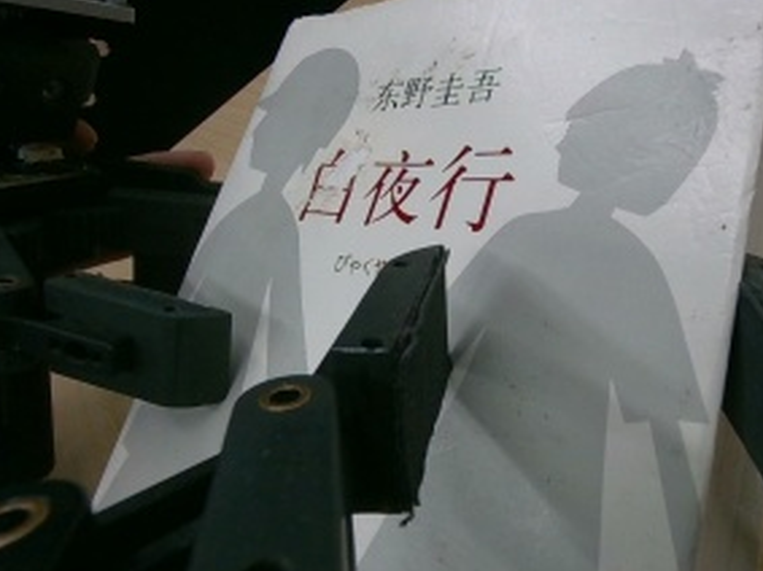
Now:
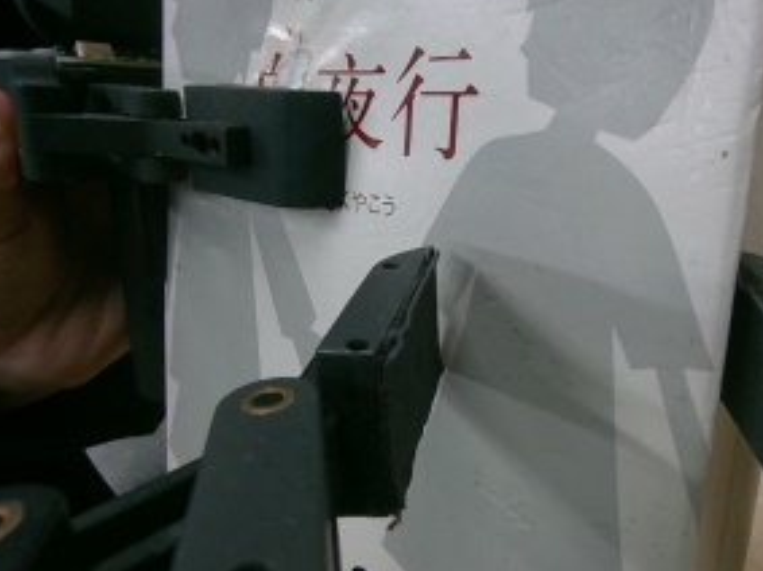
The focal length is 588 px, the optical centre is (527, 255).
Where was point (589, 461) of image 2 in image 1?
hidden
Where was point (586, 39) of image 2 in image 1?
moved
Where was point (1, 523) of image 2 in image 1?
on the gripper
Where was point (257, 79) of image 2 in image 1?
moved
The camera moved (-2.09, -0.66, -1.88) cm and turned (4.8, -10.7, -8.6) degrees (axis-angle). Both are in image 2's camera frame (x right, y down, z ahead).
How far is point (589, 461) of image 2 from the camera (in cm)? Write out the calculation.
Match in image 1: hidden, so can't triangulate
Estimated depth ≈ 9.1 cm
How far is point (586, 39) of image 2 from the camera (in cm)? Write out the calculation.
Match in image 1: it moved, so can't triangulate
Estimated depth ≈ 9.0 cm
